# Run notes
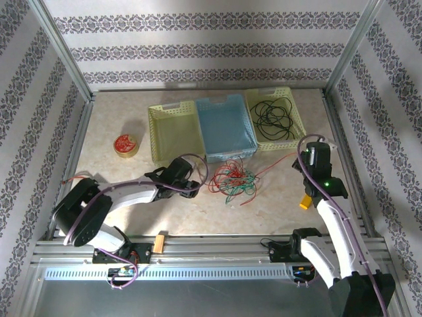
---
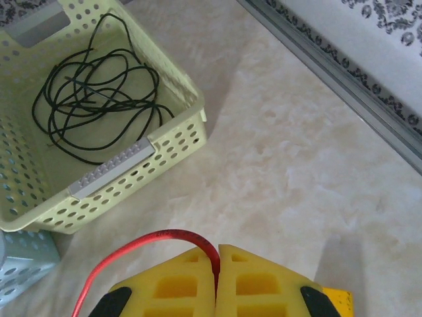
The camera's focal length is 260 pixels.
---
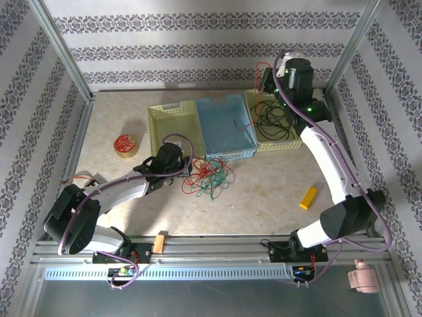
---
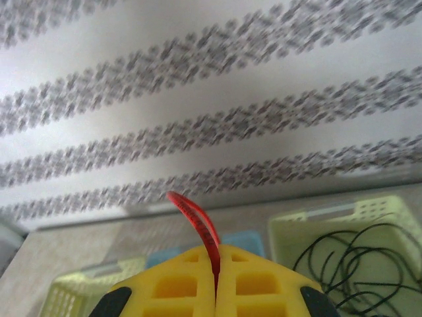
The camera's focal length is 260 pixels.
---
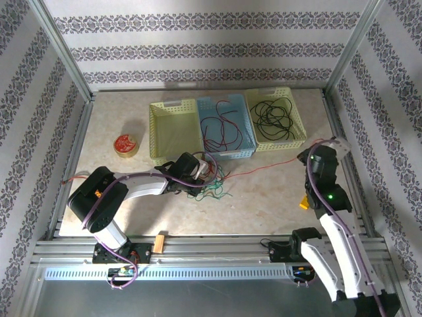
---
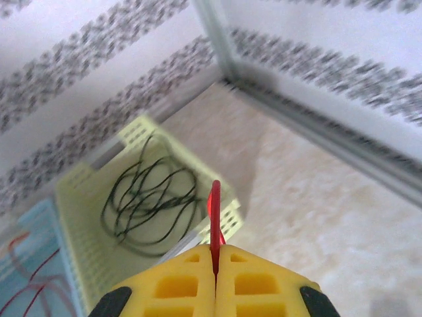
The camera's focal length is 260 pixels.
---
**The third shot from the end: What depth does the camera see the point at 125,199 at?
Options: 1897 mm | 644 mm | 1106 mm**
644 mm

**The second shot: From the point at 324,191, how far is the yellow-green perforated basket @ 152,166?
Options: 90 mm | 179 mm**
179 mm

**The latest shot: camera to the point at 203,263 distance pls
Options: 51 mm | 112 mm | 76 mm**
76 mm

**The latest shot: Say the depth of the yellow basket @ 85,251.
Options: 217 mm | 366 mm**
366 mm

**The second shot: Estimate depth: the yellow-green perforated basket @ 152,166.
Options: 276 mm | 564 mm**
276 mm

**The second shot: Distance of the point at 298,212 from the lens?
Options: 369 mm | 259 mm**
259 mm

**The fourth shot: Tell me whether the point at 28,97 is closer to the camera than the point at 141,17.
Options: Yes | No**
No

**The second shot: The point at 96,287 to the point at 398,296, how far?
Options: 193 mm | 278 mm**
278 mm

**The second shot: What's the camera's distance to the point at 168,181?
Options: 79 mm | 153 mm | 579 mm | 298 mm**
298 mm

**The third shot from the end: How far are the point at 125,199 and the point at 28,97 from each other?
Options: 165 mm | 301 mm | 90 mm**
301 mm

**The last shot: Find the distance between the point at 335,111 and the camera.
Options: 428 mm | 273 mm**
428 mm

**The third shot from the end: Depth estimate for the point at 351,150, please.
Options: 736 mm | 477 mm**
477 mm

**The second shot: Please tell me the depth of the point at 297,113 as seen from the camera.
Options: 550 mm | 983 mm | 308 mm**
308 mm

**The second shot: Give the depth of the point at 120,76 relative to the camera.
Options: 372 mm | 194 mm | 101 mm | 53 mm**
372 mm

